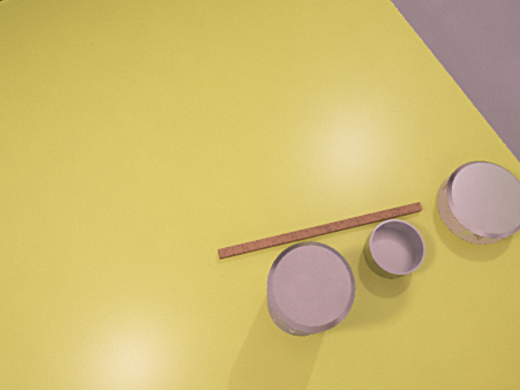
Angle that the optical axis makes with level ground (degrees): 71°
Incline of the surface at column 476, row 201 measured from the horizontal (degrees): 0°
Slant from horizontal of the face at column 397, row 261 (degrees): 0°
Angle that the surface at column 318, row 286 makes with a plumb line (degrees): 90°
